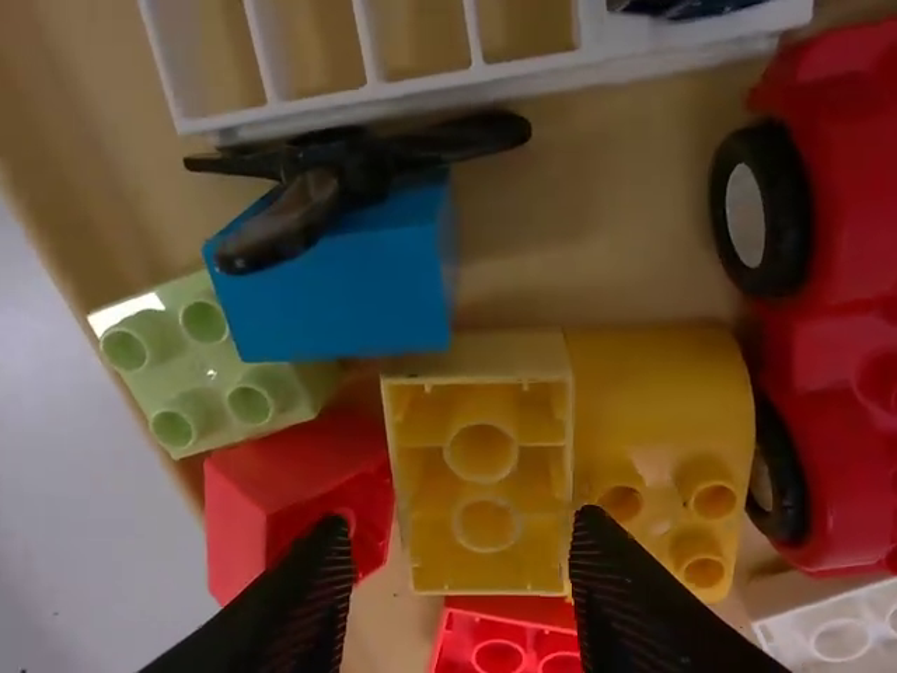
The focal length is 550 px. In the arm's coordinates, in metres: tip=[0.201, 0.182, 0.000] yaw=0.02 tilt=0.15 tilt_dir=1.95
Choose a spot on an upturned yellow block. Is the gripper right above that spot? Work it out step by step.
Upturned yellow block: pixel (484, 490)
Spot straight below the gripper: (465, 514)
Offset right in the image ≈ 0.004 m
Offset up in the image ≈ 0.005 m
Image right, in the arm's axes = (cos(yaw), sin(yaw)) = (cos(0.02), sin(0.02)) = (1.000, 0.020)
Image up, in the arm's axes = (-sin(yaw), cos(yaw)) = (-0.020, 1.000)
Move = offset right × image right + offset up × image up = 0.004 × (1.000, 0.020) + 0.005 × (-0.020, 1.000) = (0.004, 0.005) m
Goal = tip + move = (0.201, 0.182) + (0.004, 0.005) = (0.205, 0.187) m
Distance to move = √(0.004² + 0.005²) = 0.006 m
Lined up (within 0.02 m)? 0.006 < 0.02, so yes
